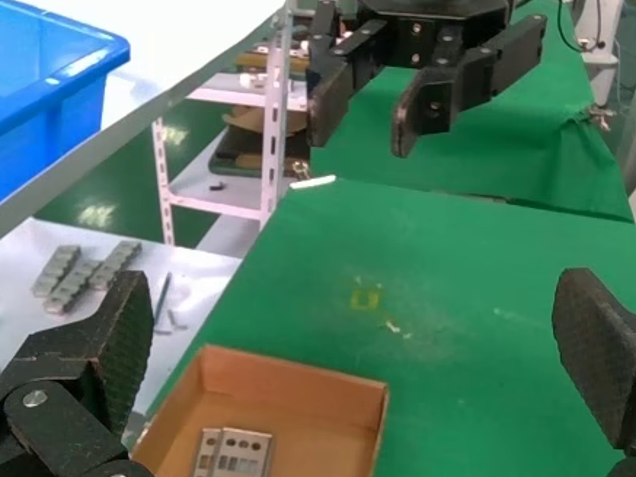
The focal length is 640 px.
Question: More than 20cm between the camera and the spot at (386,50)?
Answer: Yes

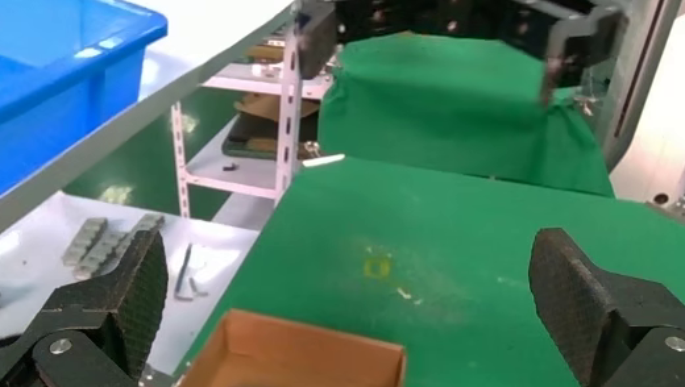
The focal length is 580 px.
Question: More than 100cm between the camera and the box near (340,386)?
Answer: No

